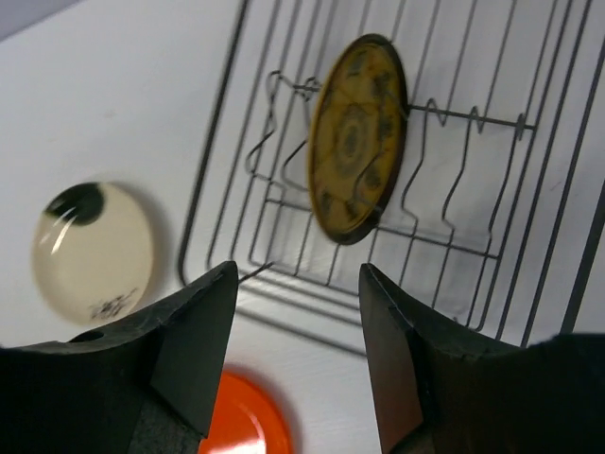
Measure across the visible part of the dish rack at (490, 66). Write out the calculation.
True size ≈ 33.8 cm
Edges: (207, 135), (574, 174)
Apparent size = √((574 - 207)² + (174 - 135)²) = 369 px
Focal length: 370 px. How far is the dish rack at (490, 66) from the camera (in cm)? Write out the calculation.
Depth = focal length × true size / apparent size = 370 × 33.8 / 369 = 33.9 cm
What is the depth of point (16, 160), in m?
0.438
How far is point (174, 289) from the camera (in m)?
0.383
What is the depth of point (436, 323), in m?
0.086
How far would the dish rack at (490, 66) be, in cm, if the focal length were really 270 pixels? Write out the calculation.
Depth = focal length × true size / apparent size = 270 × 33.8 / 369 = 24.7 cm
